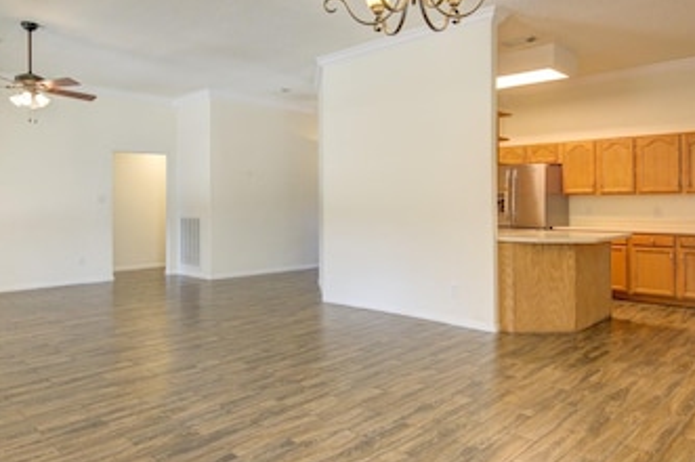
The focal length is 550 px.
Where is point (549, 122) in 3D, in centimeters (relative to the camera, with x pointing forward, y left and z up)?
(800, -281, 157)

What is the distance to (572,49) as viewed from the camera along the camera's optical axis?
20.5ft

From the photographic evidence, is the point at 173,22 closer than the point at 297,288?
Yes

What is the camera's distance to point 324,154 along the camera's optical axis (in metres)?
6.71

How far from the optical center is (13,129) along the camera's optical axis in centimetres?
710

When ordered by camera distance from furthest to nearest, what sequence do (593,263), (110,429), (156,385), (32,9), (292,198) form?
(292,198) → (593,263) → (32,9) → (156,385) → (110,429)

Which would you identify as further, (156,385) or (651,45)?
(651,45)

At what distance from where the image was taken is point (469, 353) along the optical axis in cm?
458

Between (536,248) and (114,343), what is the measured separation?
3939 mm

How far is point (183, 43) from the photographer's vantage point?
572 centimetres

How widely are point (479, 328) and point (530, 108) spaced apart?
4.12 m

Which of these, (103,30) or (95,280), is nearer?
(103,30)

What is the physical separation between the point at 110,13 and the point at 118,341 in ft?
9.73

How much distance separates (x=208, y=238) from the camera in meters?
8.55

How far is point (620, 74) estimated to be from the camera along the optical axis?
7.34 metres

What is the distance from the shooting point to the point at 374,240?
6.19m

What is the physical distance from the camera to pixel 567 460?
2.81 m

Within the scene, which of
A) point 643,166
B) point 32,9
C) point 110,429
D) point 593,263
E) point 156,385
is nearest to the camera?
point 110,429

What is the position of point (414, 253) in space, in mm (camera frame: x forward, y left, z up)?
(5830, -668, -206)

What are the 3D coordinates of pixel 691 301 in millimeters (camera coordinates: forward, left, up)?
(6567, -3791, -749)

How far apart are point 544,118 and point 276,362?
223 inches

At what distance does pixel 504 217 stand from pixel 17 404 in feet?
19.3

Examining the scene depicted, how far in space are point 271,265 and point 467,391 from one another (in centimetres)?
608
